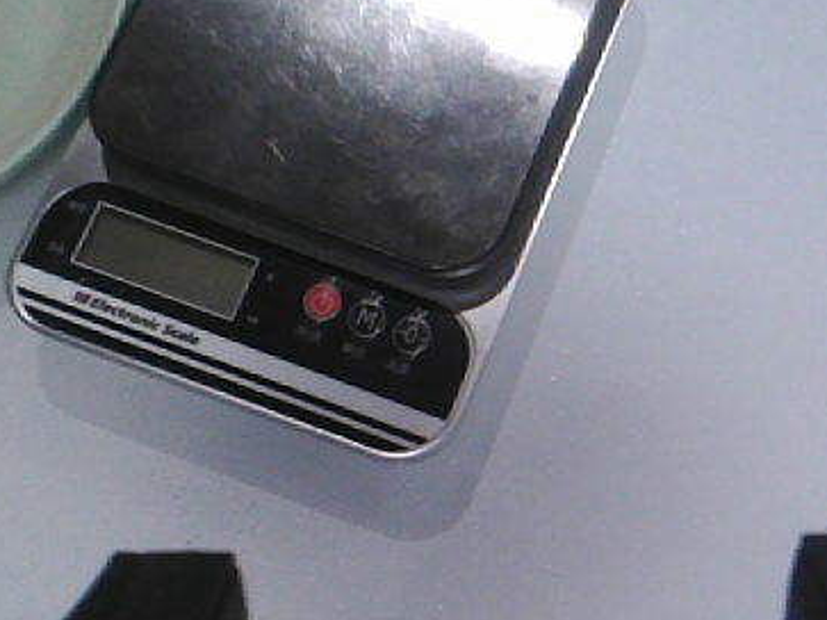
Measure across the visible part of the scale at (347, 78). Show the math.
Physical size: about 14.2 cm
Edge pixels: (123, 28), (546, 196)
Size in the image = sqrt((546 - 123)^2 + (196 - 28)^2) = 455 px
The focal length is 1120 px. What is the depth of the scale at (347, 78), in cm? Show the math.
Depth = focal length * physical size / size in the image = 1120 * 14.2 / 455 = 35.0 cm
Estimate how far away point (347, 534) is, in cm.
34.4
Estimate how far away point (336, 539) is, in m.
0.343
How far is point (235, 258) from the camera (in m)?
0.343
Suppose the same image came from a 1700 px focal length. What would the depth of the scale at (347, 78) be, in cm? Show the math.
Depth = focal length * physical size / size in the image = 1700 * 14.2 / 455 = 53.1 cm
